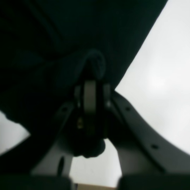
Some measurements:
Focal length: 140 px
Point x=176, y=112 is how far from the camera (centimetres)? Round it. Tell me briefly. Point x=176, y=112 lies at roughly 20 cm from the camera.
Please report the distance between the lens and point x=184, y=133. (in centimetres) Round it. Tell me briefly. Looking through the camera, point x=184, y=133 is about 20 cm away.
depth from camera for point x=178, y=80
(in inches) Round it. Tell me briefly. The z-distance from the camera to point x=178, y=80 is 8 in.
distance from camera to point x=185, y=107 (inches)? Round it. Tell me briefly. Relative to the camera, point x=185, y=107 sits at a depth of 8 in.
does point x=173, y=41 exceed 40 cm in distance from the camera No.
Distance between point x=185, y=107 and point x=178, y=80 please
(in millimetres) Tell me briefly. Straight-line distance, point x=185, y=107 to point x=178, y=80: 39 mm.
